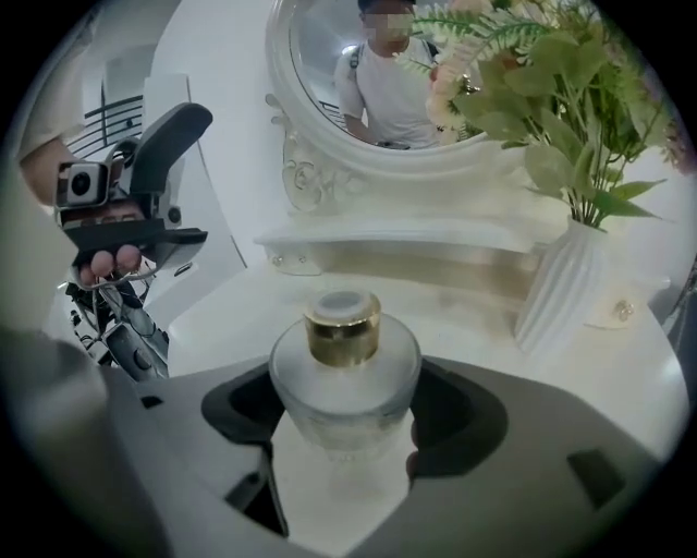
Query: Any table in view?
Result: Yes.
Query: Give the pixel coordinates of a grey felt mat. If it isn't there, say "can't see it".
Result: can't see it
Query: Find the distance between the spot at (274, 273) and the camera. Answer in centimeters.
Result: 36.9 cm.
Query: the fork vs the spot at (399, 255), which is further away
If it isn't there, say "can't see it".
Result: can't see it
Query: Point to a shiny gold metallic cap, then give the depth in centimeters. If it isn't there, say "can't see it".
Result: (343, 326), 5.2 cm
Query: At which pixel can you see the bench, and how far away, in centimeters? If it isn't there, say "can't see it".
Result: can't see it
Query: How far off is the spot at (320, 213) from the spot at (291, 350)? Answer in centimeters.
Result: 33.5 cm.
